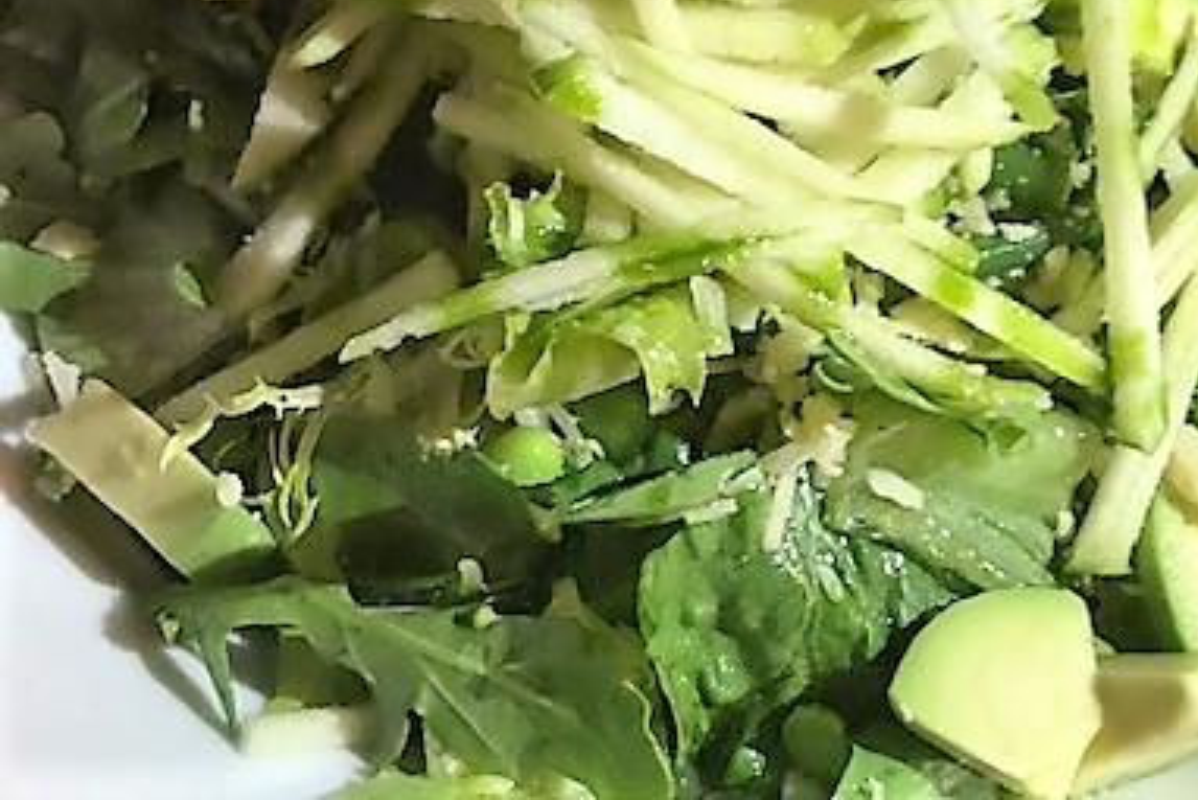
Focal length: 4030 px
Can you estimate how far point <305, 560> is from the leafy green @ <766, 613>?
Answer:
Roughly 6.7 cm.
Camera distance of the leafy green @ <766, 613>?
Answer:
Somewhere near 57.3 cm.
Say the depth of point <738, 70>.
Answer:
I'd estimate 56.2 cm.
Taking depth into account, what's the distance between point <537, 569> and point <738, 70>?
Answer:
Looks like 7.8 cm.
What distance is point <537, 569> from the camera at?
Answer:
The camera is 57.9 cm from point <537, 569>.
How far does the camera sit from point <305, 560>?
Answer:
57.8 cm, roughly.
